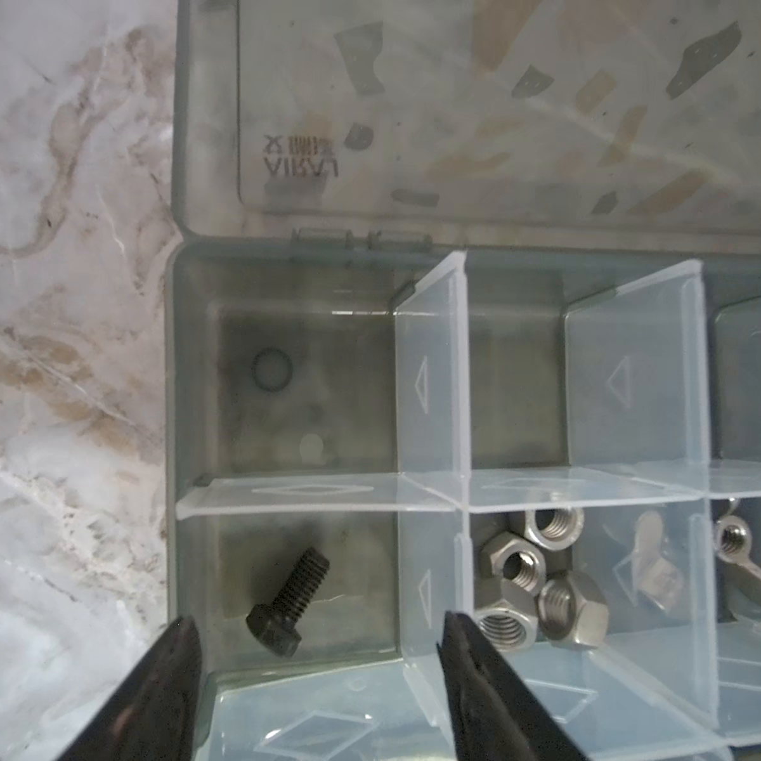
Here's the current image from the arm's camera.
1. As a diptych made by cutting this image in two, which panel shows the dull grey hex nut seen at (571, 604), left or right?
Right.
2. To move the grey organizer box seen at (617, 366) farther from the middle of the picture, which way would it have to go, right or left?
Right.
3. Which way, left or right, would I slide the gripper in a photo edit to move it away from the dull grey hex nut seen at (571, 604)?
Left.
